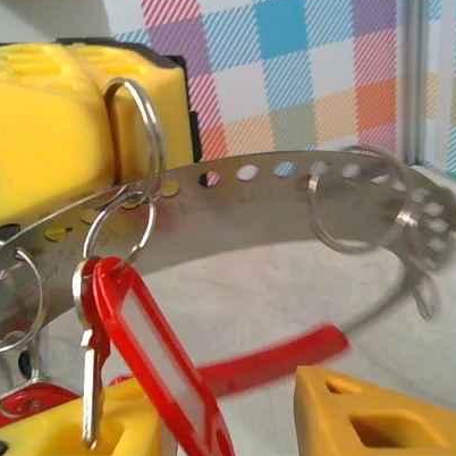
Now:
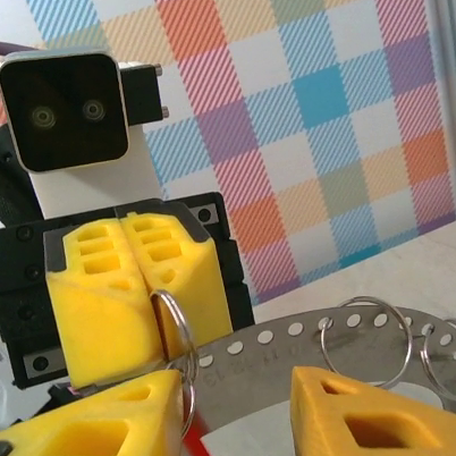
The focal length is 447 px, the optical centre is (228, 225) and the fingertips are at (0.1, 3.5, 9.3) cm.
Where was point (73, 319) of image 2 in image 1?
out of view
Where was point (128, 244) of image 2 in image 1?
[73, 59]
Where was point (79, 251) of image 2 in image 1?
[8, 60]
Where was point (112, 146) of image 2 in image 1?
out of view
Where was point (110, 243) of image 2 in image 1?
[49, 57]
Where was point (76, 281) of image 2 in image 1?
[2, 79]
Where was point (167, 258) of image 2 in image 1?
[123, 73]
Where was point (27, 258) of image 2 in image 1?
out of view
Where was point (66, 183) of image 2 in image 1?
out of view
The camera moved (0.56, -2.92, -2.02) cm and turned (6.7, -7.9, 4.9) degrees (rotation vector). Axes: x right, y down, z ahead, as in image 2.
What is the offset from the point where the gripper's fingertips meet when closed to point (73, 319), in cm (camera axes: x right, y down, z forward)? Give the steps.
Match in image 1: out of view, so can't triangulate
Depth: about 11.4 cm
Right of the camera = (x - centre x) * depth / focal length = (73 - 228) * 11.4 / 447 = -4.0 cm
Down from the camera = (y - centre y) * depth / focal length = (319 - 225) * 11.4 / 447 = 2.4 cm
Offset = (right, down, depth) - fingertips = (-4.0, 2.4, 11.4) - (0.1, 3.5, 9.3) = (-4.1, -1.1, 2.1) cm
Between the fingers? no
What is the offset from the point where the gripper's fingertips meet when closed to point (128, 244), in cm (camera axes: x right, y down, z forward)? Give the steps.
Match in image 1: (73, 59)
Lens distortion: small
Without the rotation = (73, 59) rotated by (-6.7, 7.9, -4.9) degrees = (133, 131)
Parallax in y = 131 - 244 = -113 px
Pixels from centre = 131 - 225 = -94 px
Depth = (focal length * move down - pixels from centre * move ahead) / parallax = (447 * (-2.92) - (-94) * (-2.02)) / (-113) = (-1305.24 - 189.88) / (-113) = -1495.12 / (-113) = 13.2 cm
Right of the camera = (x - centre x) * depth / focal length = (128 - 228) * 13.2 / 447 = -3.0 cm
Down from the camera = (y - centre y) * depth / focal length = (244 - 225) * 13.2 / 447 = 0.6 cm
Offset = (right, down, depth) - fingertips = (-3.0, 0.6, 13.2) - (0.1, 3.5, 9.3) = (-3.1, -2.9, 3.9) cm
Between the fingers? no
